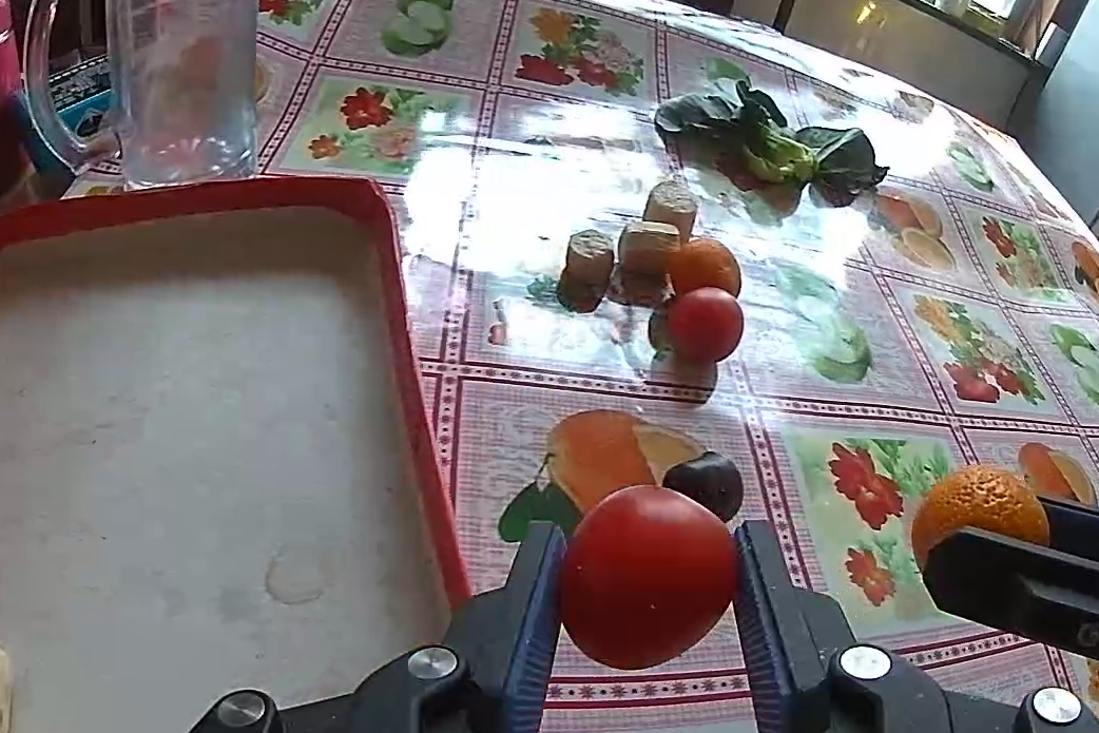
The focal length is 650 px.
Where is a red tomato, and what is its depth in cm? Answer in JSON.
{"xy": [652, 563], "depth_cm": 10.4}
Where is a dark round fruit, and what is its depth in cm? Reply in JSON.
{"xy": [710, 478], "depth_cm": 21.5}
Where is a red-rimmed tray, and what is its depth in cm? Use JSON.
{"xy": [159, 463], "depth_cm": 17.1}
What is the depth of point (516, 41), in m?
0.421
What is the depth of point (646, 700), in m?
0.175
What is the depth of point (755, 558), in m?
0.107
